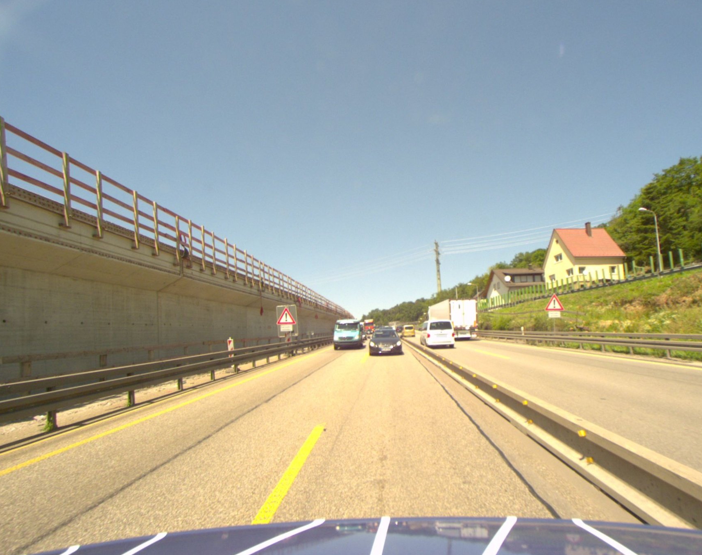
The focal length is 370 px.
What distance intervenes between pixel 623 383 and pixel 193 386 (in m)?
12.5

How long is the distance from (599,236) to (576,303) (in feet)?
101

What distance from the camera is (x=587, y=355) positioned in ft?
51.8

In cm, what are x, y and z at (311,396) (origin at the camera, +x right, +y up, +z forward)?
(-94, -298, 904)

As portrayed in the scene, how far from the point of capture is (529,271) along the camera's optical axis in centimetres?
6784

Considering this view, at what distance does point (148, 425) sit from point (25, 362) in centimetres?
561

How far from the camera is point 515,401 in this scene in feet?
17.2

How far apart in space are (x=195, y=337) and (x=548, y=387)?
16.1m

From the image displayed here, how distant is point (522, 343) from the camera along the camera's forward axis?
26.6 metres

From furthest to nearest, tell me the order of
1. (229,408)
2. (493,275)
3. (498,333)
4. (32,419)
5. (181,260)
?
(493,275), (498,333), (181,260), (229,408), (32,419)

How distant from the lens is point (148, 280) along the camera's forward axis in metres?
14.6

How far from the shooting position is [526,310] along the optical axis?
118 ft

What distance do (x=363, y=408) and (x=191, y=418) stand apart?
11.3 feet

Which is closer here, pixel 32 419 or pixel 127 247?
pixel 32 419

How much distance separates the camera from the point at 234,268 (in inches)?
855

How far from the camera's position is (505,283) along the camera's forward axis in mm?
67977

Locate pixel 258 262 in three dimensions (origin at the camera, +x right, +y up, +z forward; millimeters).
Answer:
(-5905, 848, 25655)

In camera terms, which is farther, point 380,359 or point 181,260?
point 380,359

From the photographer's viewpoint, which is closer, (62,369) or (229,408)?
(229,408)

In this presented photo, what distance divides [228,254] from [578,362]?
17.5 m

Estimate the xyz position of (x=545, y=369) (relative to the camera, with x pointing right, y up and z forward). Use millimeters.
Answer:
(6823, -3183, 12100)

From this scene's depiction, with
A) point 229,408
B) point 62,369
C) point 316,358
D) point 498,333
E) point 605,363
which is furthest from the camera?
point 498,333

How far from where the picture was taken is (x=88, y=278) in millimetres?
12483
